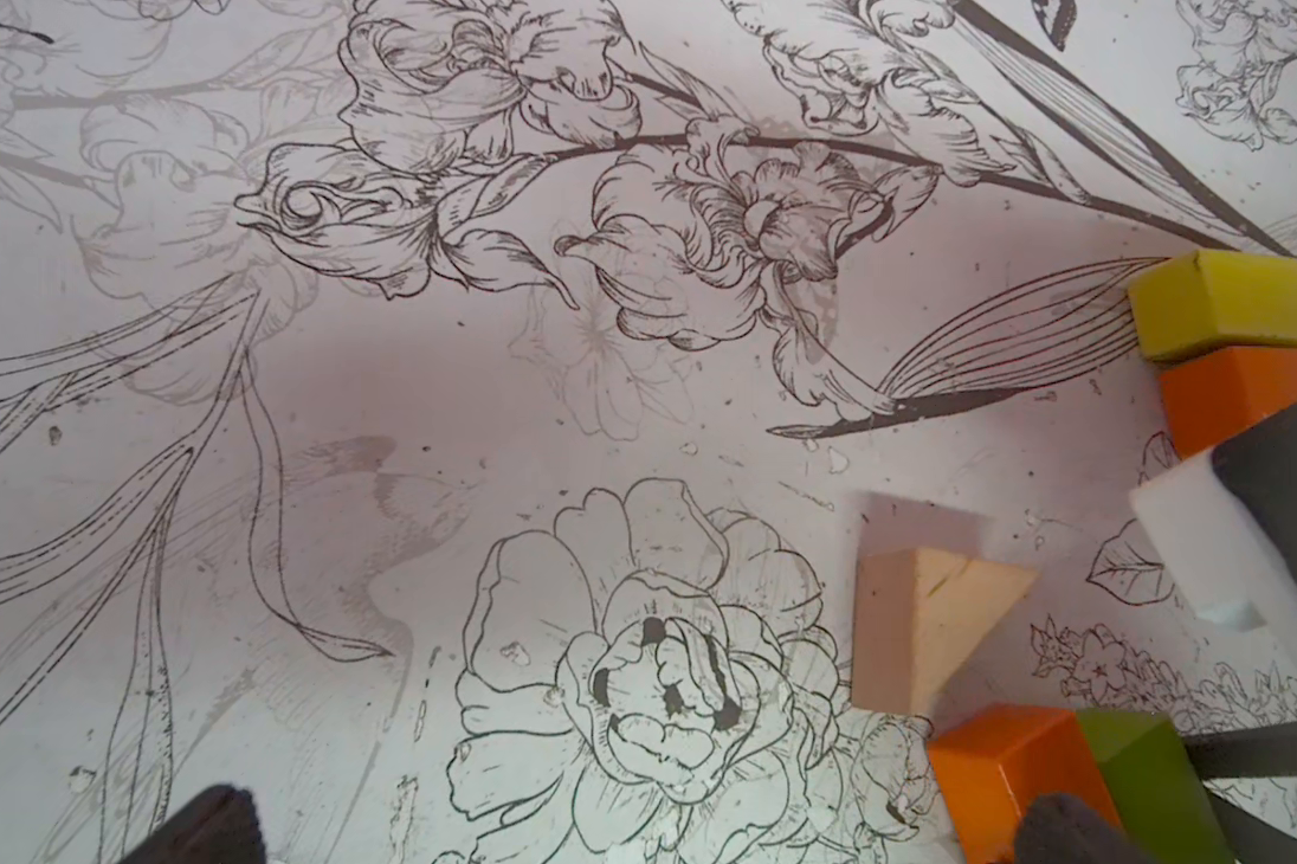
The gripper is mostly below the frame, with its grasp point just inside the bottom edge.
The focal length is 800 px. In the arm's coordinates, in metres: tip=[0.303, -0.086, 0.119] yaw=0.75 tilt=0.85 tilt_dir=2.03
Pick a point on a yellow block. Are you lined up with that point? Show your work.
Yellow block: at (1230, 302)
Spot straight below the gripper: (509, 760)
Error right in the picture ≈ 0.235 m
Error up in the picture ≈ 0.130 m
Picture right, in the arm's axes = (cos(yaw), sin(yaw)) = (cos(0.75), sin(0.75)) = (0.732, 0.682)
Picture up, in the arm's axes = (-sin(yaw), cos(yaw)) = (-0.682, 0.732)
Move = error right × picture right + error up × picture up = 0.235 × (0.732, 0.682) + 0.130 × (-0.682, 0.732) = (0.083, 0.255) m
Goal = tip + move = (0.303, -0.086) + (0.083, 0.255) = (0.386, 0.169) m
Distance to move = √(0.083² + 0.255²) = 0.268 m
Lined up (within 0.02 m)? 0.268 ≥ 0.02, so no
